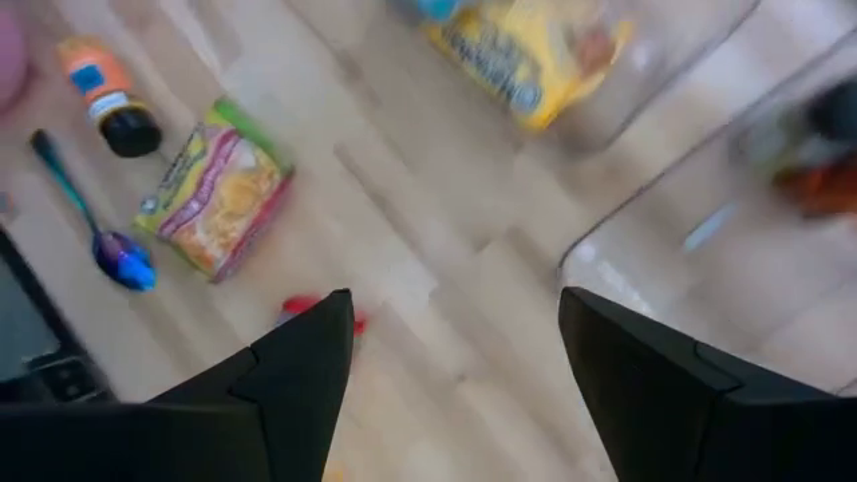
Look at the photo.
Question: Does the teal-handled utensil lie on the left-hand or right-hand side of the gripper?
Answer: left

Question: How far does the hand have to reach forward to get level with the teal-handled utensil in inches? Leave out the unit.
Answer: 10.9

